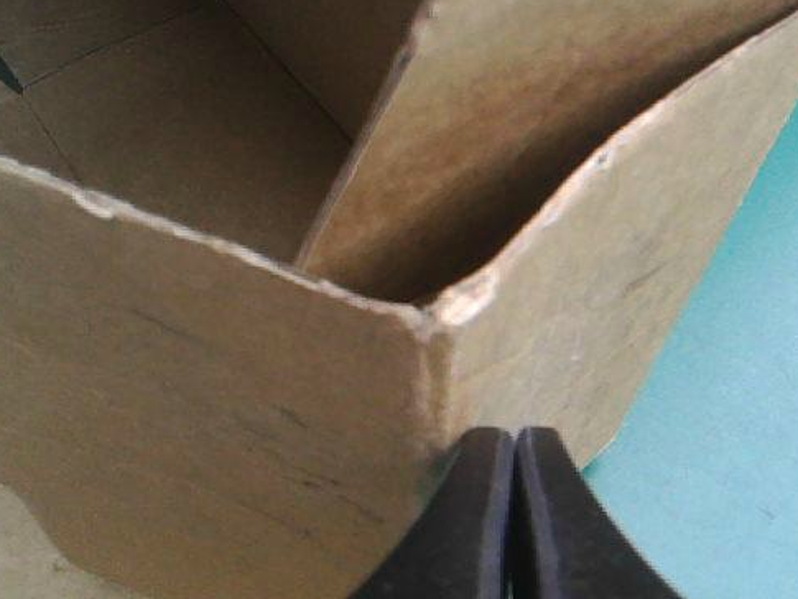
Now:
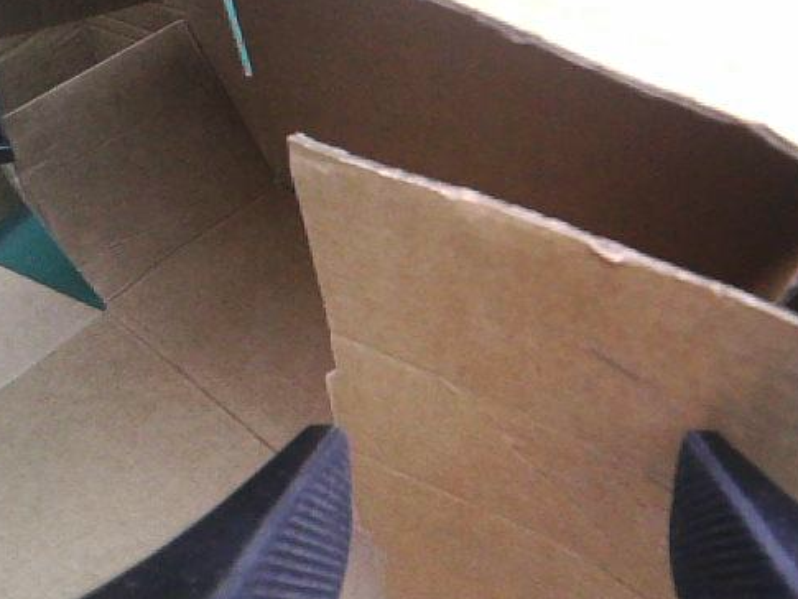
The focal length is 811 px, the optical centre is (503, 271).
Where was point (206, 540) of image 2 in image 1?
on the gripper
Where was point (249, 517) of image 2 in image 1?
on the gripper
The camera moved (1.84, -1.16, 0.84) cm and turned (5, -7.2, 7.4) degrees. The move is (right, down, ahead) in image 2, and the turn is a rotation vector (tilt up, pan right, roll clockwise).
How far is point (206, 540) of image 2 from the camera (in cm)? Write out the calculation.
Same point in image 1: it moves with the camera, so can't triangulate
Depth: about 8.6 cm
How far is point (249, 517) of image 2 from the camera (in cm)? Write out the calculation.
Same point in image 1: it moves with the camera, so can't triangulate
Depth: about 9.0 cm
